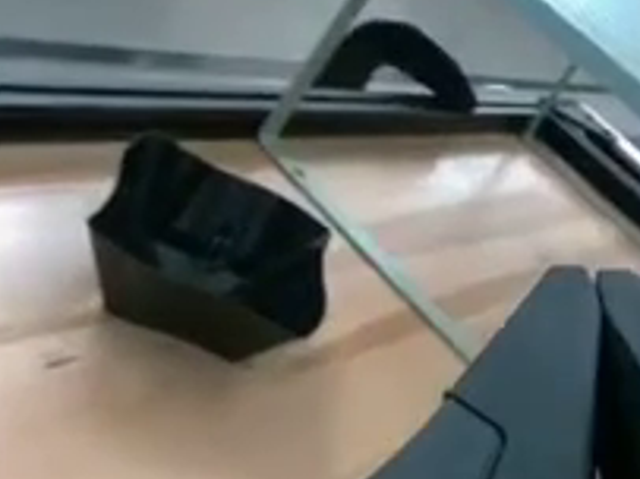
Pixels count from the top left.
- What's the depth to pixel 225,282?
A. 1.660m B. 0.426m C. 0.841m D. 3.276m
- B
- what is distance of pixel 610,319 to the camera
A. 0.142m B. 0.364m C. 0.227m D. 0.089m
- D
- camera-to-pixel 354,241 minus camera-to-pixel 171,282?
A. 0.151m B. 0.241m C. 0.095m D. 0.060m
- A
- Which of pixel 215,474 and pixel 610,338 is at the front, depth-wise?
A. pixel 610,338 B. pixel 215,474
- A
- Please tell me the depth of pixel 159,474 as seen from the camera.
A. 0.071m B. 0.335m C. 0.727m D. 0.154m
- B
